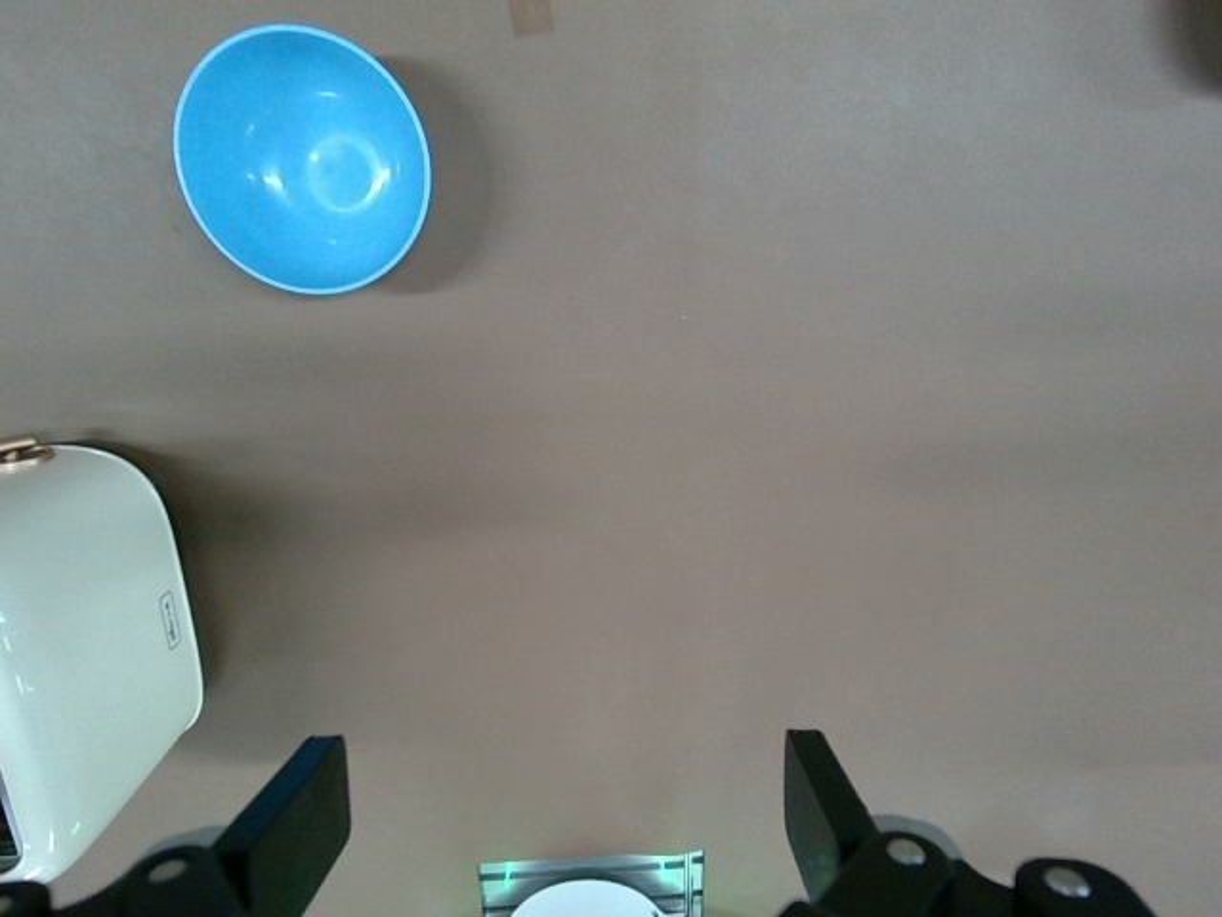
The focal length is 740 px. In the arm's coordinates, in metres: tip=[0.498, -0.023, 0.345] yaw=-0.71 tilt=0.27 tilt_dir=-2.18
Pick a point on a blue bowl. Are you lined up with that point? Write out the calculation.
Blue bowl: at (298, 138)
Where the gripper would land: (584, 377)
Error right in the picture ≈ -0.162 m
Error up in the picture ≈ 0.152 m
Picture right, in the arm's axes = (cos(yaw), sin(yaw)) = (cos(-0.71), sin(-0.71)) = (0.758, -0.652)
Picture up, in the arm's axes = (-sin(yaw), cos(yaw)) = (0.652, 0.758)
Move = error right × picture right + error up × picture up = -0.162 × (0.758, -0.652) + 0.152 × (0.652, 0.758) = (-0.024, 0.221) m
Goal = tip + move = (0.498, -0.023) + (-0.024, 0.221) = (0.474, 0.198) m
Length of the move = √((-0.024)² + 0.221²) = 0.222 m
Lined up (within 0.02 m)? 0.222 ≥ 0.02, so no
